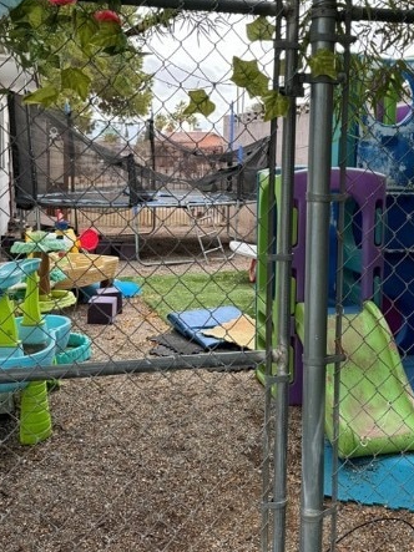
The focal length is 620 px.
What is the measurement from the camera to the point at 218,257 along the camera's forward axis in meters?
7.59

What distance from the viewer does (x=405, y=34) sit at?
5.15ft

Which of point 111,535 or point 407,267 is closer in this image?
point 111,535

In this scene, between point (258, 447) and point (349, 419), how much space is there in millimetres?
452

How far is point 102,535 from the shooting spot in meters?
2.35

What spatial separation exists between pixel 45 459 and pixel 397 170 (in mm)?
2606

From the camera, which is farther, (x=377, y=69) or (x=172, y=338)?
(x=172, y=338)

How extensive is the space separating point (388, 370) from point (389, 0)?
6.46 feet

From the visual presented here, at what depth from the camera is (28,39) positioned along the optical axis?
1.17m

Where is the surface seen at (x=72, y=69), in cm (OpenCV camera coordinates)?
(-25, -39, 116)

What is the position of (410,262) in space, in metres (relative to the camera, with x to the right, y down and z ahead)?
(1.32, -0.09, 3.98)

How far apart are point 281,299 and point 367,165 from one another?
9.57 ft

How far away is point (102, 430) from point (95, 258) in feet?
10.0

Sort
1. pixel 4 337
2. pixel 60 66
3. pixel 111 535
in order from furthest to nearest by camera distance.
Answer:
pixel 4 337 > pixel 111 535 > pixel 60 66

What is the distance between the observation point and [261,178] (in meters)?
3.21

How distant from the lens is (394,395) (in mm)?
2903

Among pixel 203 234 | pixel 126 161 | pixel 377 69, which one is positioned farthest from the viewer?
pixel 203 234

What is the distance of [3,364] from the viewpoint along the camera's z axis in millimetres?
2591

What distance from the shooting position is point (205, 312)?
5.31 metres

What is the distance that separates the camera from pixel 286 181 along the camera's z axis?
1276 mm

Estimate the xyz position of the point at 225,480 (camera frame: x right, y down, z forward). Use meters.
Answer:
(0.08, 0.85, 2.72)

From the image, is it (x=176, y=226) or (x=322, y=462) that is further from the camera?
(x=176, y=226)

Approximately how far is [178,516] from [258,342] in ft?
3.88
